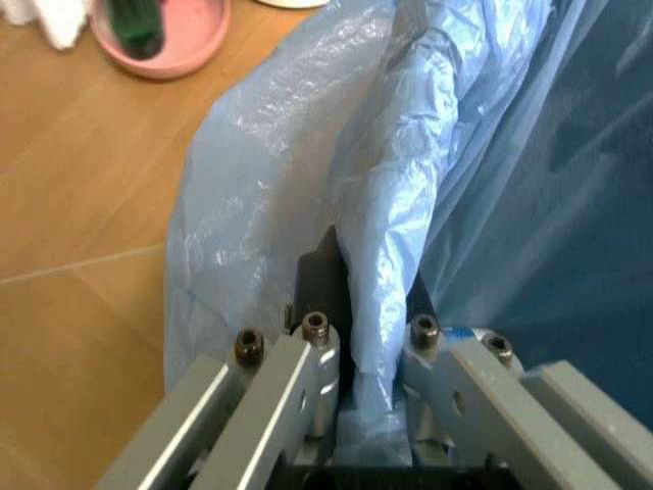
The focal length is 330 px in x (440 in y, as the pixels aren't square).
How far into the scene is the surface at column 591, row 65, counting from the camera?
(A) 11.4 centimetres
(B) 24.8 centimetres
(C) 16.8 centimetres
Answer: (C) 16.8 centimetres
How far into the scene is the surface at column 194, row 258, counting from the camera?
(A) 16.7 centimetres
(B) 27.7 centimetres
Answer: (A) 16.7 centimetres
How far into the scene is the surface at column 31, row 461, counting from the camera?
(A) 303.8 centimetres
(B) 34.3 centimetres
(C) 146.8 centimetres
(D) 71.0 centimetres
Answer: (B) 34.3 centimetres
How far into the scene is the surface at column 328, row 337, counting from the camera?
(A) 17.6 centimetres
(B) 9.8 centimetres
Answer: (B) 9.8 centimetres
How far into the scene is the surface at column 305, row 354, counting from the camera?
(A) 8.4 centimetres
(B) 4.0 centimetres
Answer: (A) 8.4 centimetres
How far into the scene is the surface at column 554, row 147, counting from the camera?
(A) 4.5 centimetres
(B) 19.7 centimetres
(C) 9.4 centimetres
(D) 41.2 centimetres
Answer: (B) 19.7 centimetres
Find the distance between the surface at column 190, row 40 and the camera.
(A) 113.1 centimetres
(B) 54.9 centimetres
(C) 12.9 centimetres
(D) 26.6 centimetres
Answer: (B) 54.9 centimetres
